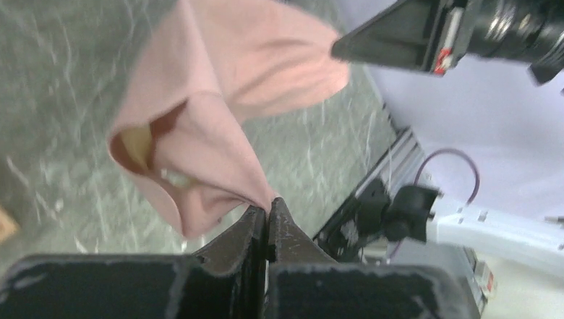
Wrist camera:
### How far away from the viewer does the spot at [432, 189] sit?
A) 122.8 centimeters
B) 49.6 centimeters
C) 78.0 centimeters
B) 49.6 centimeters

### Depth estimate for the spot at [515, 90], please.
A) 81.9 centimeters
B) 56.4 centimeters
B) 56.4 centimeters

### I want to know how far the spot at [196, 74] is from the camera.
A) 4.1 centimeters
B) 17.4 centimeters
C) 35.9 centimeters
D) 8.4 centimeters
B) 17.4 centimeters

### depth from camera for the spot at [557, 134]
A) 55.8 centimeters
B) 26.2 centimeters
A) 55.8 centimeters

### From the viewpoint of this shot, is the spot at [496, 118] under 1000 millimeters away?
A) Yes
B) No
A) Yes

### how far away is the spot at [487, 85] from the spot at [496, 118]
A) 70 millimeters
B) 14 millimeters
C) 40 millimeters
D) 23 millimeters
A) 70 millimeters

